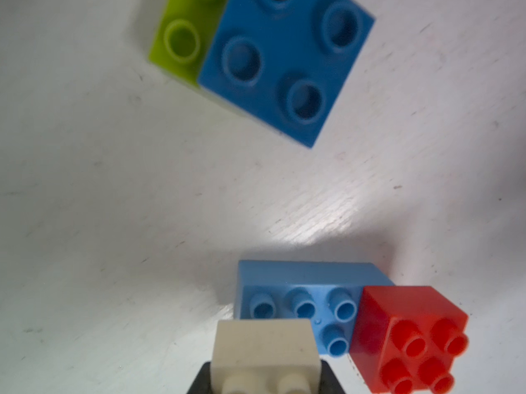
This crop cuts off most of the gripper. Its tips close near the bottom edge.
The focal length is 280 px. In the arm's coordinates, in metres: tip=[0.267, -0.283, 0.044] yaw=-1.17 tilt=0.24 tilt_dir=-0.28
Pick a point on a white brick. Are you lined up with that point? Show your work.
White brick: at (263, 351)
Where the gripper would land: (268, 375)
Gap right in the image ≈ -0.003 m
Gap up in the image ≈ 0.016 m
Image right, in the arm's axes = (cos(yaw), sin(yaw)) = (cos(-1.17), sin(-1.17)) = (0.390, -0.921)
Image up, in the arm's axes = (-sin(yaw), cos(yaw)) = (0.921, 0.390)
Move = gap right × image right + gap up × image up = -0.003 × (0.390, -0.921) + 0.016 × (0.921, 0.390) = (0.014, 0.009) m
Goal = tip + move = (0.267, -0.283) + (0.014, 0.009) = (0.281, -0.274) m
Length of the move = √(0.014² + 0.009²) = 0.017 m
Lined up (within 0.02 m)? 0.017 < 0.02, so yes
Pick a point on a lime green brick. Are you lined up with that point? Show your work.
Lime green brick: at (182, 29)
Where the gripper would land: (268, 375)
Gap right in the image ≈ -0.021 m
Gap up in the image ≈ 0.099 m
Image right, in the arm's axes = (cos(yaw), sin(yaw)) = (cos(-1.17), sin(-1.17)) = (0.390, -0.921)
Image up, in the arm's axes = (-sin(yaw), cos(yaw)) = (0.921, 0.390)
Move = gap right × image right + gap up × image up = -0.021 × (0.390, -0.921) + 0.099 × (0.921, 0.390) = (0.083, 0.058) m
Goal = tip + move = (0.267, -0.283) + (0.083, 0.058) = (0.350, -0.225) m
Length of the move = √(0.083² + 0.058²) = 0.101 m
Lined up (within 0.02 m)? 0.101 ≥ 0.02, so no
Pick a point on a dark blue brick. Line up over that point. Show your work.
Dark blue brick: at (282, 55)
Where the gripper would land: (268, 375)
Gap right in the image ≈ 0.002 m
Gap up in the image ≈ 0.090 m
Image right, in the arm's axes = (cos(yaw), sin(yaw)) = (cos(-1.17), sin(-1.17)) = (0.390, -0.921)
Image up, in the arm's axes = (-sin(yaw), cos(yaw)) = (0.921, 0.390)
Move = gap right × image right + gap up × image up = 0.002 × (0.390, -0.921) + 0.090 × (0.921, 0.390) = (0.084, 0.033) m
Goal = tip + move = (0.267, -0.283) + (0.084, 0.033) = (0.351, -0.250) m
Length of the move = √(0.084² + 0.033²) = 0.090 m
Lined up to begin with (within 0.02 m)? 0.090 ≥ 0.02, so no
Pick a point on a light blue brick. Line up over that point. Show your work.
Light blue brick: at (304, 300)
Where the gripper would land: (268, 375)
Gap right in the image ≈ 0.016 m
Gap up in the image ≈ 0.017 m
Image right, in the arm's axes = (cos(yaw), sin(yaw)) = (cos(-1.17), sin(-1.17)) = (0.390, -0.921)
Image up, in the arm's axes = (-sin(yaw), cos(yaw)) = (0.921, 0.390)
Move = gap right × image right + gap up × image up = 0.016 × (0.390, -0.921) + 0.017 × (0.921, 0.390) = (0.022, -0.008) m
Goal = tip + move = (0.267, -0.283) + (0.022, -0.008) = (0.289, -0.291) m
Length of the move = √(0.022² + (-0.008)²) = 0.023 m
Lined up to begin with (within 0.02 m)? 0.023 ≥ 0.02, so no
